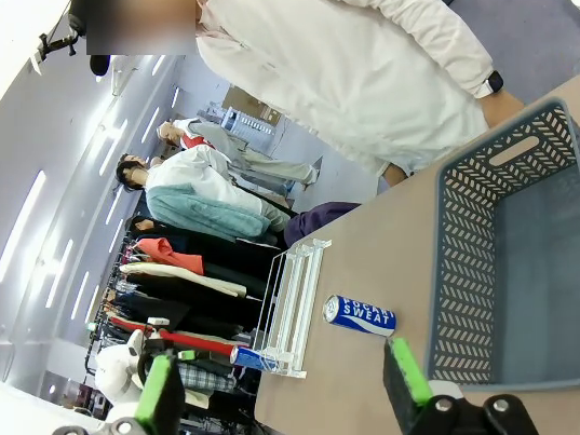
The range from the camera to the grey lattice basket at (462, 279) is forty-seven centimetres.
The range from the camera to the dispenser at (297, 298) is one hundred thirteen centimetres.
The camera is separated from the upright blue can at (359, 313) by sixty-six centimetres.
